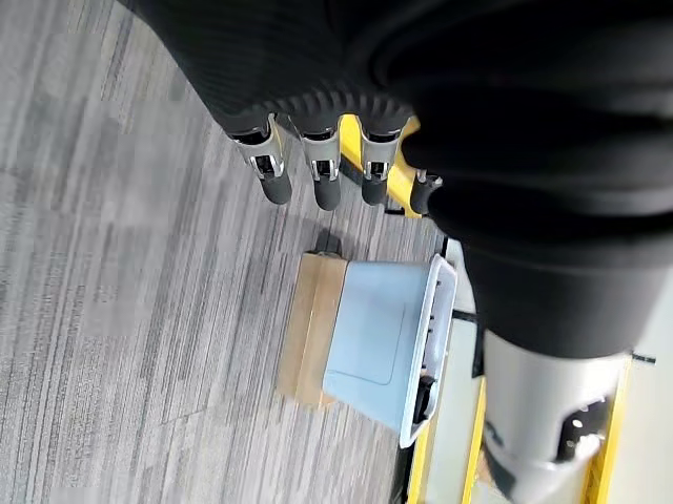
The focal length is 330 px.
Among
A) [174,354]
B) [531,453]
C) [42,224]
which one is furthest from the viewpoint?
[174,354]

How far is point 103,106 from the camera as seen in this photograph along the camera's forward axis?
0.47 m

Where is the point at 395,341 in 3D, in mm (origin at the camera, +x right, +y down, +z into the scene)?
(121, 165, 762)

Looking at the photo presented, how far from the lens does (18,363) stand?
44.5cm

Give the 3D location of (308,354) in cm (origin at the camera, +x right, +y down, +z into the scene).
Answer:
(-9.3, 22.2, 86.9)

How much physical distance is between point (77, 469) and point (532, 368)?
71.4 cm

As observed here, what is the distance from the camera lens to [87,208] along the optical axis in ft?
1.58

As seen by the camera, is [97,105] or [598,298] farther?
[97,105]

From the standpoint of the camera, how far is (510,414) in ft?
0.30

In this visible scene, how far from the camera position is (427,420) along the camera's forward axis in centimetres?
85.1

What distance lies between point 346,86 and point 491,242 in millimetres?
51

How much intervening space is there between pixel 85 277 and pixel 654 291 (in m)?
0.62

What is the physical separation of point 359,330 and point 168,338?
1.362 feet

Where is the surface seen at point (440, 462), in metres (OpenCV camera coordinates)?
(0.569, 1.136, 1.952)

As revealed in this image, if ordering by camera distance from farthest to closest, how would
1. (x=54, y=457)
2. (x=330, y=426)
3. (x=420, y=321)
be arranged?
(x=330, y=426) → (x=420, y=321) → (x=54, y=457)

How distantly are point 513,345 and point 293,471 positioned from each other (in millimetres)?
1152

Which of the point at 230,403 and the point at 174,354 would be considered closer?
the point at 174,354

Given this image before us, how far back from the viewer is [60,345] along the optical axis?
1.583 feet

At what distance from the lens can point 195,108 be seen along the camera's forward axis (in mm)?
589

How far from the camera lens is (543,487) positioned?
0.11 m

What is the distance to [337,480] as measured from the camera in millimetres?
1300

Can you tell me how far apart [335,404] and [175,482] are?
0.60 metres

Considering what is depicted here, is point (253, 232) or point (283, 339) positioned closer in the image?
point (253, 232)
